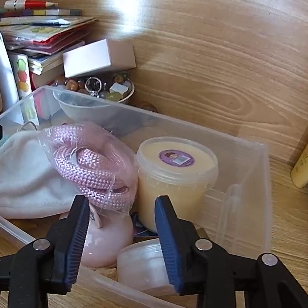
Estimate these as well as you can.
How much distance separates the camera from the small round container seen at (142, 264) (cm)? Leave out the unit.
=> 12.6
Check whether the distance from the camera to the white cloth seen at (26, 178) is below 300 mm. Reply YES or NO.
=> YES
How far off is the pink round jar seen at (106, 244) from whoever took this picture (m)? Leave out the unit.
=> 0.152
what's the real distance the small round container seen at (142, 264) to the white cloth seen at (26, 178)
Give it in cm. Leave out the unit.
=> 9.6
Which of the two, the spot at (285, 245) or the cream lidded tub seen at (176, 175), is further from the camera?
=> spot at (285, 245)
